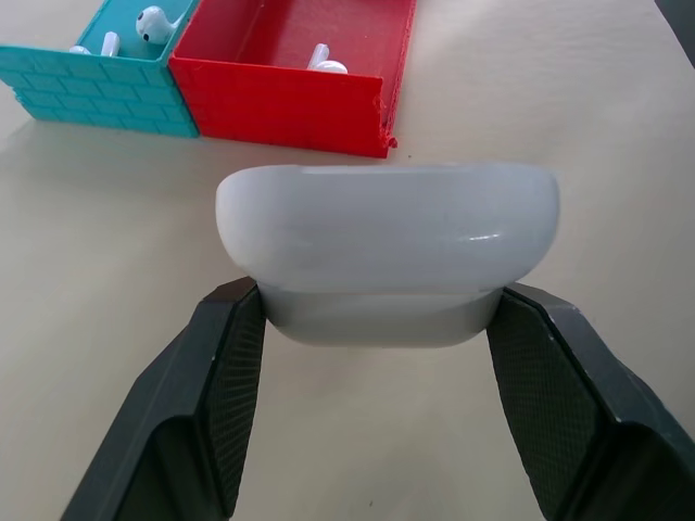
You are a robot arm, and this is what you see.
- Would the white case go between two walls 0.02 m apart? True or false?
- False
